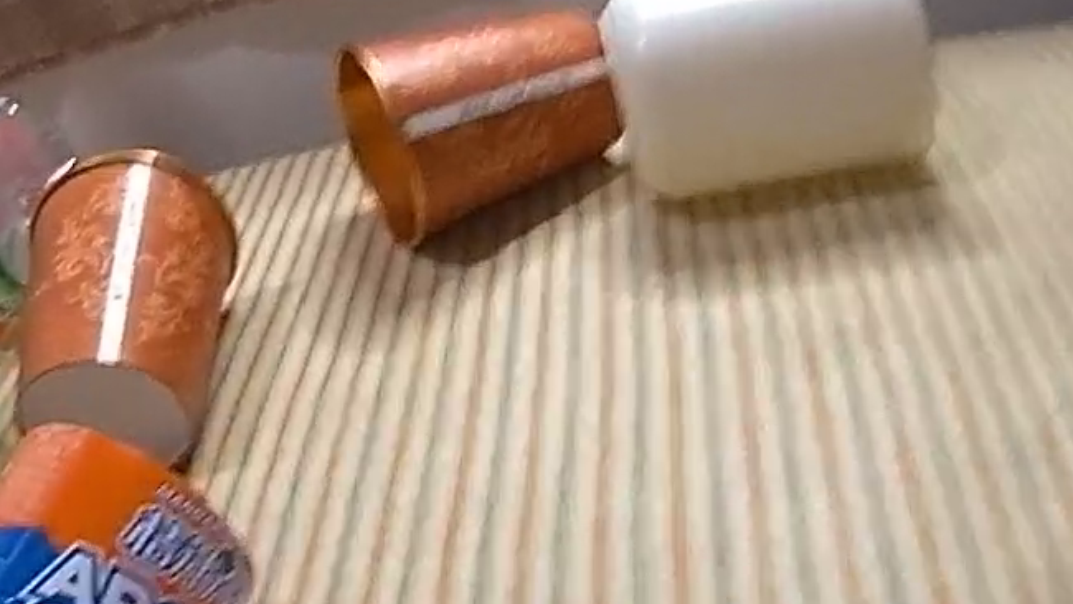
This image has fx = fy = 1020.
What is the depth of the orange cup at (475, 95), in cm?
33.6
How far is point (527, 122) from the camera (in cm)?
31.9
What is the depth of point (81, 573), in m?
0.188
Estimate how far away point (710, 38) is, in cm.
28.1
